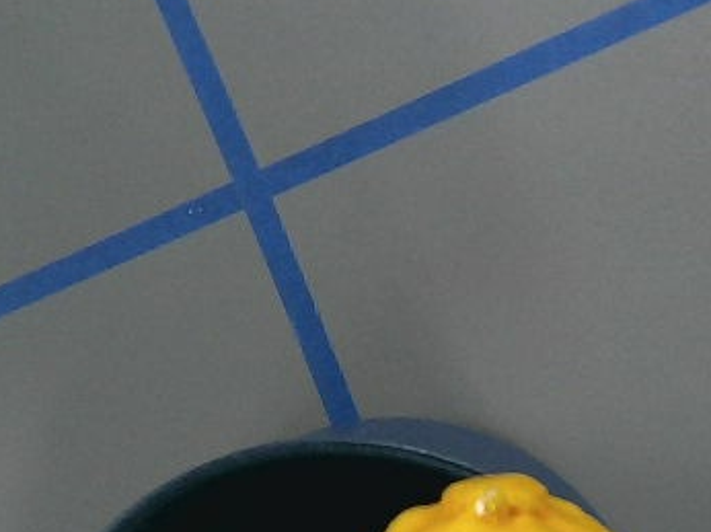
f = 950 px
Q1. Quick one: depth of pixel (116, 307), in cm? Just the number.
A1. 30.2

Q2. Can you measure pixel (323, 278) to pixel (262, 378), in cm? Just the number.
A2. 3.7

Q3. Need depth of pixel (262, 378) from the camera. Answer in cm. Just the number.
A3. 29.3

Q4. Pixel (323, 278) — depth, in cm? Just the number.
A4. 29.1

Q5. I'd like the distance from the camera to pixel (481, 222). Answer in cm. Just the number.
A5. 28.2

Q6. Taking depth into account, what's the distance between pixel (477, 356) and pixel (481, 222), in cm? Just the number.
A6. 4.0

